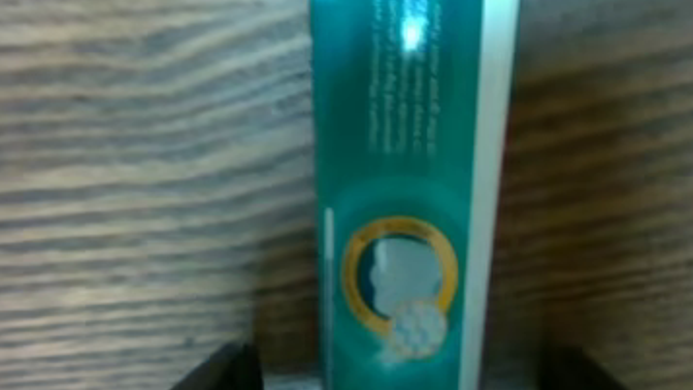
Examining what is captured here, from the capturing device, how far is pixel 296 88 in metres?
0.095

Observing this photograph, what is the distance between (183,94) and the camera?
0.098 m

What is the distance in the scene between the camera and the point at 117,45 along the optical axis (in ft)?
0.320

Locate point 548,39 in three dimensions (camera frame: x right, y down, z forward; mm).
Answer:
(29, -22, 87)

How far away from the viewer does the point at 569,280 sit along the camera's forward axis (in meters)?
0.095

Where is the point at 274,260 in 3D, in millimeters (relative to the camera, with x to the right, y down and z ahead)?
(-11, 10, 102)

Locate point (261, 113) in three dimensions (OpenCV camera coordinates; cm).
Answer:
(-1.3, -1.3, 9.6)

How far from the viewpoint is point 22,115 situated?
0.103 meters

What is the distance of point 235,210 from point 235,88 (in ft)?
0.063

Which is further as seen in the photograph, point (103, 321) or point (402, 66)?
point (103, 321)

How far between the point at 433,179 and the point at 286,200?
3.6 centimetres

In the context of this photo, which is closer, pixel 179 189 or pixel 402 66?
pixel 402 66

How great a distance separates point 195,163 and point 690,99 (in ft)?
0.244

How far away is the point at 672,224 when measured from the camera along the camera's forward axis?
0.297ft

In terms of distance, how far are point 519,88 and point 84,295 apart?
0.078m

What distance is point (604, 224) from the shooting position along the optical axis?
0.302ft

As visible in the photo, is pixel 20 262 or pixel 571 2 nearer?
pixel 571 2

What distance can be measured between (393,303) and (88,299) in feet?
0.200

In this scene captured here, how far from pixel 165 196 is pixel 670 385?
0.084 meters

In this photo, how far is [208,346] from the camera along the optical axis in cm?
10.7

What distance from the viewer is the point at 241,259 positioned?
103 mm
